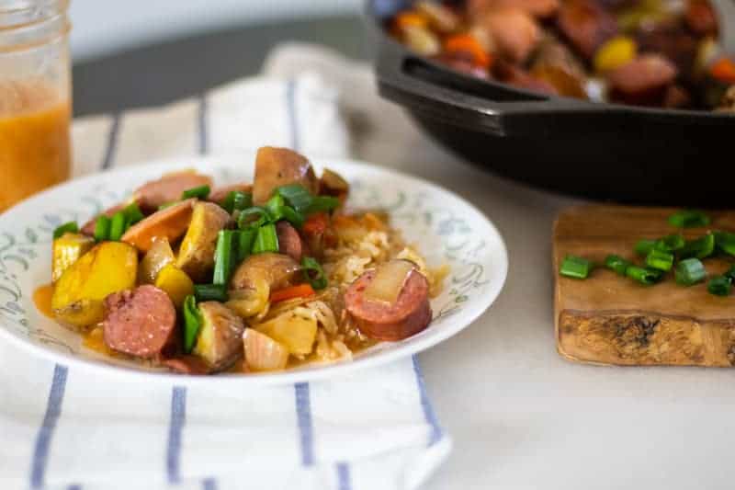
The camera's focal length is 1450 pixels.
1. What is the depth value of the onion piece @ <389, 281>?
about 66.8cm
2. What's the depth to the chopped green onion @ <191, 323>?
about 65.0cm
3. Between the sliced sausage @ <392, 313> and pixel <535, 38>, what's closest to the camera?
the sliced sausage @ <392, 313>
